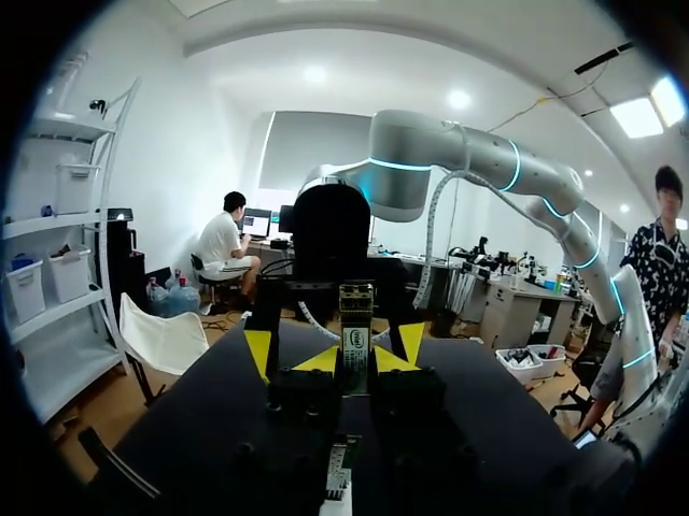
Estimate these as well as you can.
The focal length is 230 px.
Does the point at (186, 163) appear deeper in the image than the optical module near (355, 348)?
A) Yes B) No
Answer: A
At what distance from the camera does the point at (266, 162) appear?
A) 1.37 metres B) 0.67 metres C) 2.78 metres
Answer: C
distance from camera to the point at (498, 148)?
A) 0.57 metres B) 1.20 metres C) 0.13 metres D) 0.27 metres
Answer: D
depth of the point at (460, 233) relative to the point at (474, 410), how much more
A) 2.46 metres B) 1.47 metres C) 0.88 metres D) 0.52 metres
Answer: A
Does the point at (164, 231) lie farther from the camera than the point at (438, 264)?
A) No B) Yes
Answer: A
Estimate how far the point at (266, 162) lies from the optical module near (355, 348) in the physical scene.
A) 3.29 metres B) 9.72 metres C) 5.66 metres D) 16.71 metres
Answer: A
